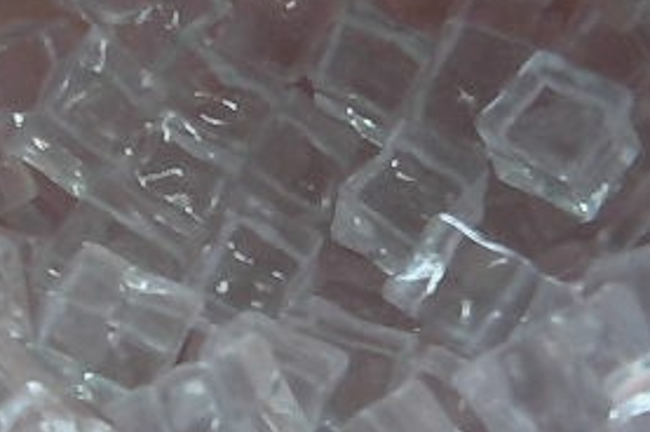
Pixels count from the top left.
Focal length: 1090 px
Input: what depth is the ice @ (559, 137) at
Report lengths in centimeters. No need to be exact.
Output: about 20 centimeters
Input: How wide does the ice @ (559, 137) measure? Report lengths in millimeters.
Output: about 27 millimeters
